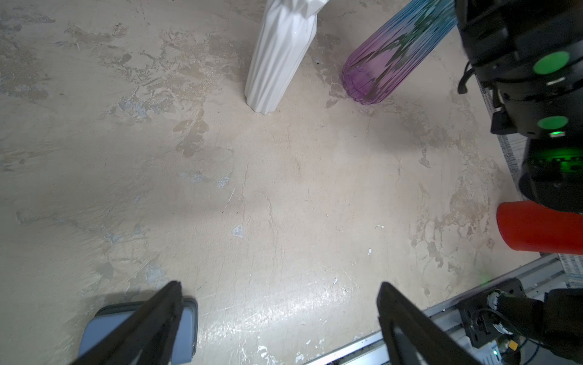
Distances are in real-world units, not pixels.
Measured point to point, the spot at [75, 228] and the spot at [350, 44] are 55.8 cm apart.
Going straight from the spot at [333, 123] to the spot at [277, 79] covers 16.0 cm.
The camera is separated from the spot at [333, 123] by 38.7 cm.
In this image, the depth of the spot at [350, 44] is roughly 45.5 cm.
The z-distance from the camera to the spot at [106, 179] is 25.1 cm.
